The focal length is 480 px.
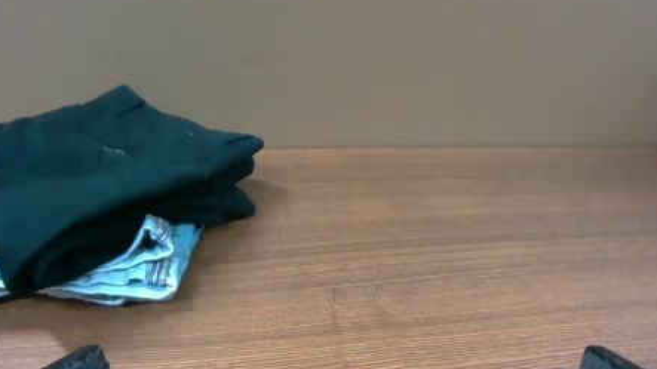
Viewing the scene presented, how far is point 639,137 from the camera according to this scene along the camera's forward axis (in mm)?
713

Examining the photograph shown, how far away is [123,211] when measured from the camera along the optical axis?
0.34 meters

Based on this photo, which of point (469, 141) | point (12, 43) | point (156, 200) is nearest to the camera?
point (156, 200)

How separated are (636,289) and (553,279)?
2.85 inches

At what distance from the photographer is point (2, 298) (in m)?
0.36

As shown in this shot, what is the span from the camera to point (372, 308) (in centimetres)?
36.8

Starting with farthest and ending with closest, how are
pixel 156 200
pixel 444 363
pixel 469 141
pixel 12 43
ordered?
pixel 469 141 > pixel 12 43 > pixel 156 200 > pixel 444 363

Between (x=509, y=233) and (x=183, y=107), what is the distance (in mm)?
396

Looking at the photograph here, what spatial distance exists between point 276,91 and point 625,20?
0.46 m

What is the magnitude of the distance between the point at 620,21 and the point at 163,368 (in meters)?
0.66

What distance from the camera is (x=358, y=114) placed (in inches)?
24.49

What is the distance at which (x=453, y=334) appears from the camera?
13.69 inches

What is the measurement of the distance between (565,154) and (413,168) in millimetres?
243

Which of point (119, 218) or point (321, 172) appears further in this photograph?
point (321, 172)

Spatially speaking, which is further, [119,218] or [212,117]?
[212,117]

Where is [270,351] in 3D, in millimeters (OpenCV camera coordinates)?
(-39, 114, 326)

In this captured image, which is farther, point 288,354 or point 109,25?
point 109,25

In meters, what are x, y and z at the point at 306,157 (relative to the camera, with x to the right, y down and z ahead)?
(-0.027, -0.033, 0.608)

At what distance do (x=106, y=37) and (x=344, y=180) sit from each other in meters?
0.30

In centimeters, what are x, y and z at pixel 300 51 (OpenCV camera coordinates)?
(-3.2, -15.6, 57.0)

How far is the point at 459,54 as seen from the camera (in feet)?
1.97

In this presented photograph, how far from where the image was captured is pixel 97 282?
0.33 m

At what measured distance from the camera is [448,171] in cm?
59.7
